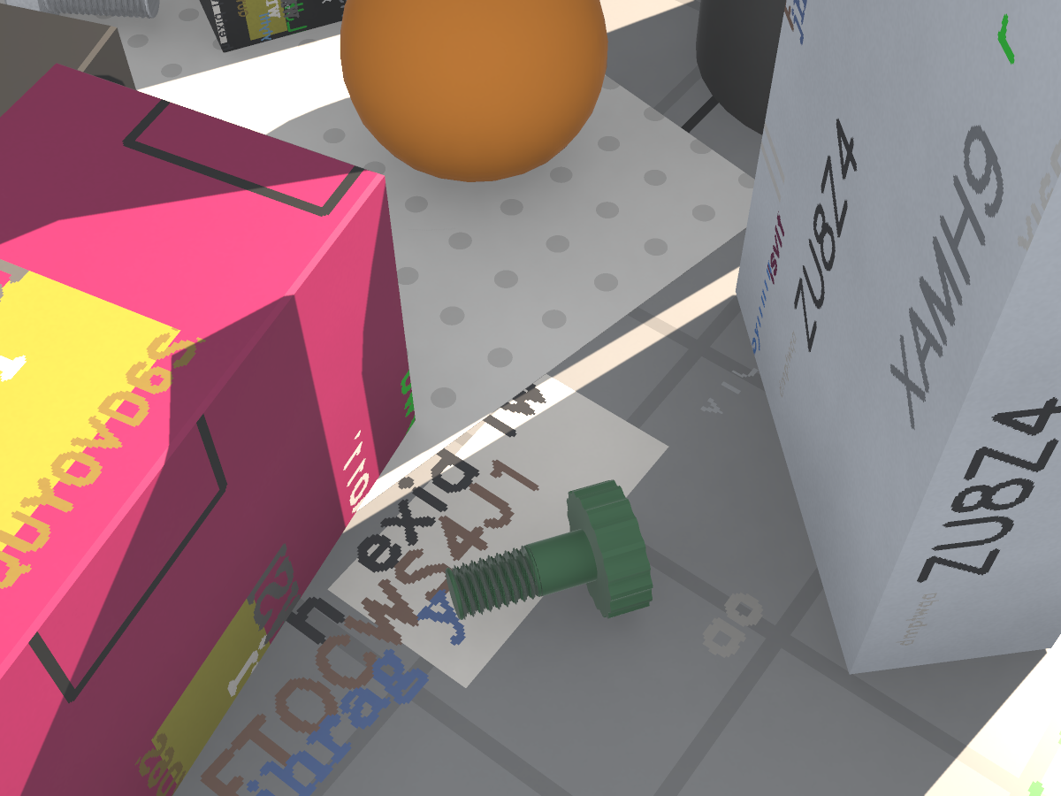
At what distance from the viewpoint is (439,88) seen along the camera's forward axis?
0.282 meters

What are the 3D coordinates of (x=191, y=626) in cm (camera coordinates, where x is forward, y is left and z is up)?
(21.6, 5.4, -3.6)

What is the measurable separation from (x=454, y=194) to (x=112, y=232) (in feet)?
0.380

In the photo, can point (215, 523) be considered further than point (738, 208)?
No

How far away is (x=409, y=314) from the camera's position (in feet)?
0.974

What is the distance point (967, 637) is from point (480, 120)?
14.0cm

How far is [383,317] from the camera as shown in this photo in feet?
0.801

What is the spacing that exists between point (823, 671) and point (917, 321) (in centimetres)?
8.1

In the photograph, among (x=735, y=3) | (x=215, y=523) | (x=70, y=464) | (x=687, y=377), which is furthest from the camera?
(x=735, y=3)

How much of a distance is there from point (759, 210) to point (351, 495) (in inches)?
3.86

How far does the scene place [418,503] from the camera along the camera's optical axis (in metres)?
0.268

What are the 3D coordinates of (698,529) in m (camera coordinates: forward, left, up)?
(0.264, -0.032, -0.025)

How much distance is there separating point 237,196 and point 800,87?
97mm

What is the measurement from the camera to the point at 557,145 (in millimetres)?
301

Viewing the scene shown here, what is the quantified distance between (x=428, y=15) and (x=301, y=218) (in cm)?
8.1

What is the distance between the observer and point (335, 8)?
35.2 cm

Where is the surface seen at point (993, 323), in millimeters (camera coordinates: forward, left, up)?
(167, -57, 9)

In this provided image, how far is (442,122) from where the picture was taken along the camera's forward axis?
0.939 ft

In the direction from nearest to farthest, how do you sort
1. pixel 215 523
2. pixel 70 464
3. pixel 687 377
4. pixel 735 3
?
pixel 70 464, pixel 215 523, pixel 687 377, pixel 735 3

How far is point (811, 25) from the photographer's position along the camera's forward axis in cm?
22.5

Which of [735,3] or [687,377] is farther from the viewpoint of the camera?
[735,3]

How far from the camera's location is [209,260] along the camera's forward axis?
0.212 meters
